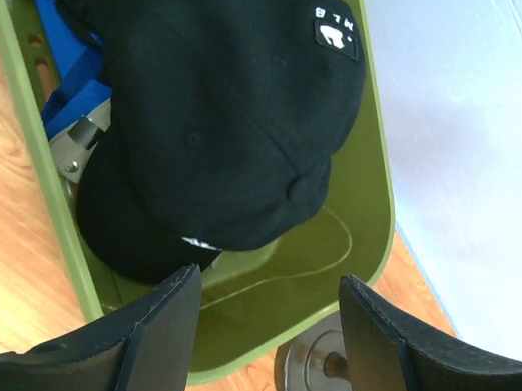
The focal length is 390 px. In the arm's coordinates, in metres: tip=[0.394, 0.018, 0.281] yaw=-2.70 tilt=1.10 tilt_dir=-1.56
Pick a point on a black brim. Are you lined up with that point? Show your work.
Black brim: pixel (127, 237)
Going straight down, the gripper lands at: (91, 266)
Offset right in the image: about 0.011 m
Offset up in the image: about 0.024 m
Image right, in the arm's axes = (cos(yaw), sin(yaw)) = (cos(-2.70), sin(-2.70)) = (-0.904, -0.427)
Image up, in the arm's axes = (-sin(yaw), cos(yaw)) = (0.427, -0.904)
Move = offset right * image right + offset up * image up = 0.011 * (-0.904, -0.427) + 0.024 * (0.427, -0.904) = (0.000, -0.026) m
Goal = tip + move = (0.394, 0.018) + (0.000, -0.026) = (0.394, -0.008) m
Length of the move = sqrt(0.000^2 + (-0.026)^2) = 0.026 m
Lined up (within 0.02 m)? 0.026 >= 0.02, so no
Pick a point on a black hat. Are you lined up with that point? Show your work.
Black hat: pixel (236, 85)
Going straight down, the gripper lands at: (91, 266)
Offset right in the image: about 0.007 m
Offset up in the image: about 0.093 m
Image right, in the arm's axes = (cos(yaw), sin(yaw)) = (cos(-2.70), sin(-2.70)) = (-0.904, -0.427)
Image up, in the arm's axes = (-sin(yaw), cos(yaw)) = (0.427, -0.904)
Move = offset right * image right + offset up * image up = 0.007 * (-0.904, -0.427) + 0.093 * (0.427, -0.904) = (0.033, -0.087) m
Goal = tip + move = (0.394, 0.018) + (0.033, -0.087) = (0.427, -0.069) m
Length of the move = sqrt(0.033^2 + (-0.087)^2) = 0.093 m
Lined up (within 0.02 m)? 0.093 >= 0.02, so no
